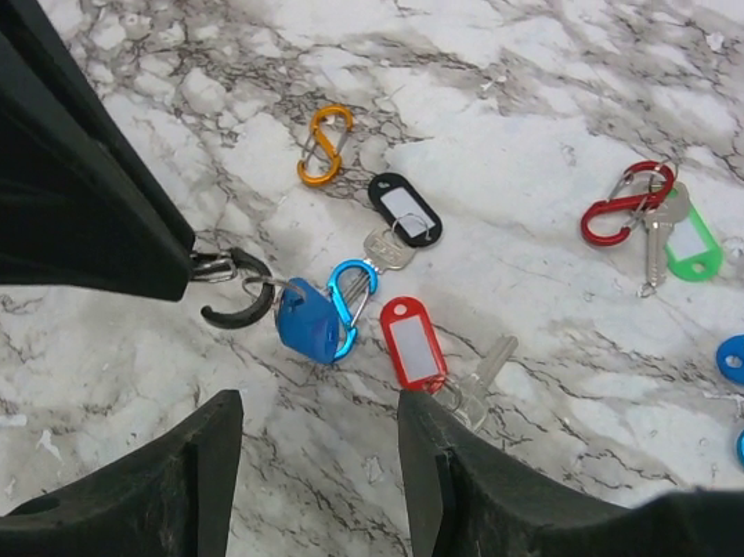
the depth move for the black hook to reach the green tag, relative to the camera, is farther
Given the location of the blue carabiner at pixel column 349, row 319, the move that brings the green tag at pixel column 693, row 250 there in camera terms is 15 centimeters to the left, 3 centimeters down and 1 centimeter forward.
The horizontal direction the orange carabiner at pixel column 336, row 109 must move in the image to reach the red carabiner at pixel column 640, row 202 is right.
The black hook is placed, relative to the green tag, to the left in this shot.
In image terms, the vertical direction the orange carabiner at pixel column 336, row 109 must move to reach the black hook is down.
